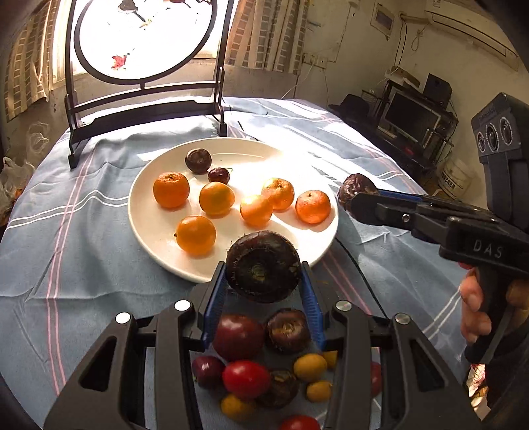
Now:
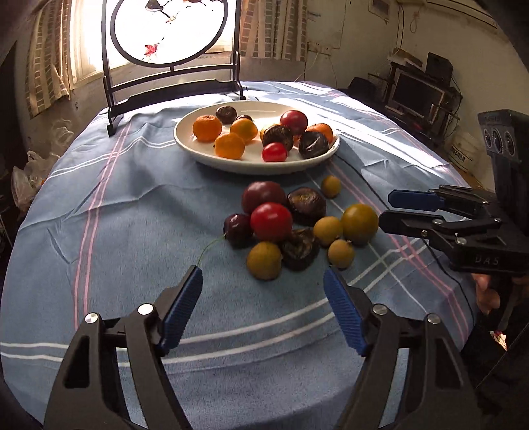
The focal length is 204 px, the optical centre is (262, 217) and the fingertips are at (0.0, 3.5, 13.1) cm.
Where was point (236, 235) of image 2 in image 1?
[207, 380]
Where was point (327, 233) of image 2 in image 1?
[308, 374]
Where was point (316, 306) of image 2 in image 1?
out of view
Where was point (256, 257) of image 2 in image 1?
[230, 409]
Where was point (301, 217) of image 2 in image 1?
[282, 352]
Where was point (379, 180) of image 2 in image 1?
[376, 269]
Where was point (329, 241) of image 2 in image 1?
[310, 380]
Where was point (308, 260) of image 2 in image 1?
[285, 404]
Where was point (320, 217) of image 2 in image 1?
[303, 353]
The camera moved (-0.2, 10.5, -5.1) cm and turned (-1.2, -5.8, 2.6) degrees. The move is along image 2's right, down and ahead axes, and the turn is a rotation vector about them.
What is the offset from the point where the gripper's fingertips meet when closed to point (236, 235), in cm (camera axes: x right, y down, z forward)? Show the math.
Same point in image 1: (207, 380)
Lens distortion: too large to triangulate
Estimated depth ≈ 16.3 cm
Right of the camera = (x − centre x) × depth / focal length = (236 − 262) × 16.3 / 204 = -2.1 cm
Down from the camera = (y − centre y) × depth / focal length = (235 − 217) × 16.3 / 204 = 1.4 cm
From the fingertips = (right, down, depth) − fingertips = (-2.1, 1.4, 16.3) − (0.0, 3.5, 13.1) = (-2.1, -2.1, 3.2) cm
Between the fingers? no
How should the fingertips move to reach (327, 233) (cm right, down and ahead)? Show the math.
Same point in image 1: (308, 374)
Lens distortion: too large to triangulate
Estimated depth ≈ 17.0 cm
Right of the camera ≈ 5.6 cm
Down from the camera ≈ 1.4 cm
From the fingertips = (right, down, depth) − fingertips = (5.6, 1.4, 17.0) − (0.0, 3.5, 13.1) = (5.6, -2.1, 3.9) cm
Between the fingers? no
